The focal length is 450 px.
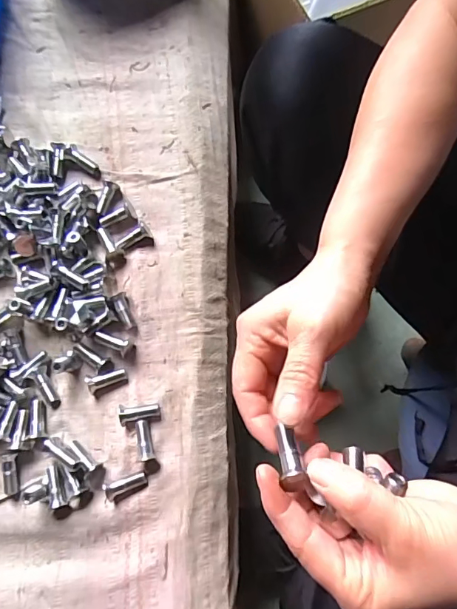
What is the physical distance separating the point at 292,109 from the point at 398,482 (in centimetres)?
28.4

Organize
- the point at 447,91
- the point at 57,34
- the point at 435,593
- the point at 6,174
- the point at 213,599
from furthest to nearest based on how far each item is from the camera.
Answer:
the point at 57,34
the point at 6,174
the point at 213,599
the point at 447,91
the point at 435,593

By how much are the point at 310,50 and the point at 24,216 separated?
0.308 m

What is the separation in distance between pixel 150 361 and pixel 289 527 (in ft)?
0.770

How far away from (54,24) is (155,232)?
28.5 cm

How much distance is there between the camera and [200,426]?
1.334 feet

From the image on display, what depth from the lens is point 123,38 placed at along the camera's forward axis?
50.2 cm

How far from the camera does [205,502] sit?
39.6 centimetres

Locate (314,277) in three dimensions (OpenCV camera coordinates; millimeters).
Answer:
(52, -16, 265)

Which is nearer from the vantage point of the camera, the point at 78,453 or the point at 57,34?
the point at 78,453

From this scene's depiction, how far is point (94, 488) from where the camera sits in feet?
1.322

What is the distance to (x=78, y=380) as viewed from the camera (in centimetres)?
42.9

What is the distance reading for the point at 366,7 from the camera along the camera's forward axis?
1.638 feet

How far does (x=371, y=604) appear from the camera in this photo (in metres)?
0.208

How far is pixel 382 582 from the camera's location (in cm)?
20.7

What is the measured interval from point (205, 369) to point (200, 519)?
12.8 centimetres

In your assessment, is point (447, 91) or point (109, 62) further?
point (109, 62)

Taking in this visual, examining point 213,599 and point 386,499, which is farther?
point 213,599

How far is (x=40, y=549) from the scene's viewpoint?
1.320ft

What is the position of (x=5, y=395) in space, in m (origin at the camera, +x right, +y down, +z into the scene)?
(-0.206, 0.084, 0.423)

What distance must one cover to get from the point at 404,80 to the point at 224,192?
232 mm

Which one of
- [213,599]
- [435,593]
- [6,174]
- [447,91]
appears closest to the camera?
[435,593]

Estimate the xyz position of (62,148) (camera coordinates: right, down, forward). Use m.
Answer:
(-0.171, -0.161, 0.463)
